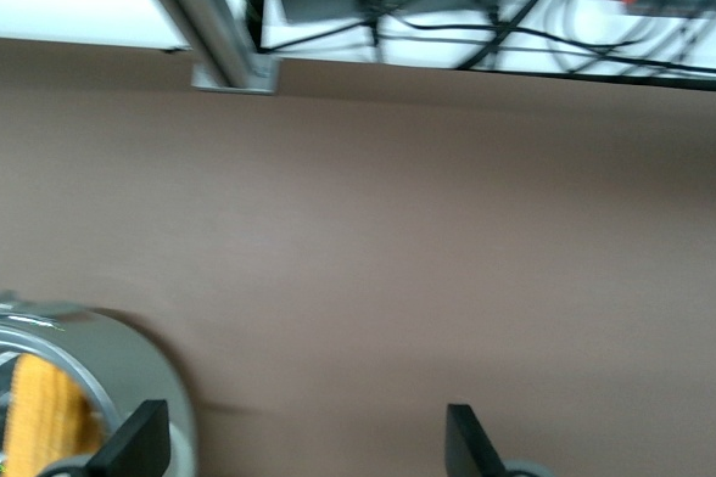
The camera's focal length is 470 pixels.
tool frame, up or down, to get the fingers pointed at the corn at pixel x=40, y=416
Move down.

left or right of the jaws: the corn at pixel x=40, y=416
Left, judging by the image.

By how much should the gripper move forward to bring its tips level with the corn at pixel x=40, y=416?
The corn at pixel x=40, y=416 is 0.161 m ahead.

